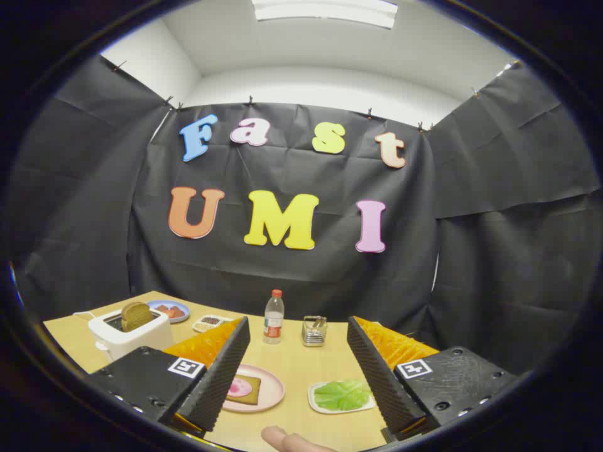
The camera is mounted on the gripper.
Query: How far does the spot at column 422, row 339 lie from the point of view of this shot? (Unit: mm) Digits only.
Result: 819
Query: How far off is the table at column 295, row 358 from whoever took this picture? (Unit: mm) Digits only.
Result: 496
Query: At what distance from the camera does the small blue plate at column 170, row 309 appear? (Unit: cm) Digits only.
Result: 63.1
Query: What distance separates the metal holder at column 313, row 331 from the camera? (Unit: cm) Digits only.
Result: 59.0
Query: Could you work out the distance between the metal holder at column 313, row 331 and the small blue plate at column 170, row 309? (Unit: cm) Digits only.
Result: 58.4
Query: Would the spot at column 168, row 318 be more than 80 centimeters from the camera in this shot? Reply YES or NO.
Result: NO
